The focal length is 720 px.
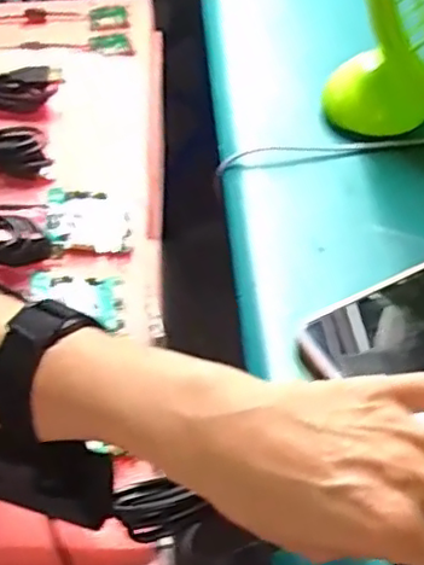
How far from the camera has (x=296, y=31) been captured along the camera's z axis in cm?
103.4

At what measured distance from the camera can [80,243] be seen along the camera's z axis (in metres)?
0.497

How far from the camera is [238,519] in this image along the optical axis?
261mm

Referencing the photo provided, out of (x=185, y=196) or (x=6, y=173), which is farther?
(x=185, y=196)

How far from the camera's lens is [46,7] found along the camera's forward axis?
44.40 inches

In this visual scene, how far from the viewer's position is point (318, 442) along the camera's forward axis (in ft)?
0.829

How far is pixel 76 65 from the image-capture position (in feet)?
1.930

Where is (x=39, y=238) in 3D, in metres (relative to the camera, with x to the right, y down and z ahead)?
(-0.114, -0.028, 0.478)

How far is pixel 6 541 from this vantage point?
35.3 centimetres

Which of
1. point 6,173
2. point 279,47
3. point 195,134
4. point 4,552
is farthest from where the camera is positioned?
point 195,134

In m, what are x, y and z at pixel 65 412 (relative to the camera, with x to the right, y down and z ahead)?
(-0.058, 0.052, 0.284)

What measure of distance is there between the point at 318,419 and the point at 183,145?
123.7 centimetres

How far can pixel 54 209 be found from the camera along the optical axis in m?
0.510

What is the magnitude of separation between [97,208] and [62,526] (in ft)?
0.799

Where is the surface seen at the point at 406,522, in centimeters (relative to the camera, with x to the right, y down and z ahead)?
(6.5, 8.1, 23.7)

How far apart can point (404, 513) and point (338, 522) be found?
0.072ft

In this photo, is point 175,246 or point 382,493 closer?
point 382,493

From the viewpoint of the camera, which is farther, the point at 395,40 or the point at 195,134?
the point at 195,134

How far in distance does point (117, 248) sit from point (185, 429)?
10.29 inches

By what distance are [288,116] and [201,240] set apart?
535 millimetres

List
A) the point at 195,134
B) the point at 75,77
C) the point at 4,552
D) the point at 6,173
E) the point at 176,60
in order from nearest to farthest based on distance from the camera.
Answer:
the point at 4,552
the point at 6,173
the point at 75,77
the point at 176,60
the point at 195,134

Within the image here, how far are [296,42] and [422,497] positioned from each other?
90.0cm

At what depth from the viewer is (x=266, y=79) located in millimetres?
1092
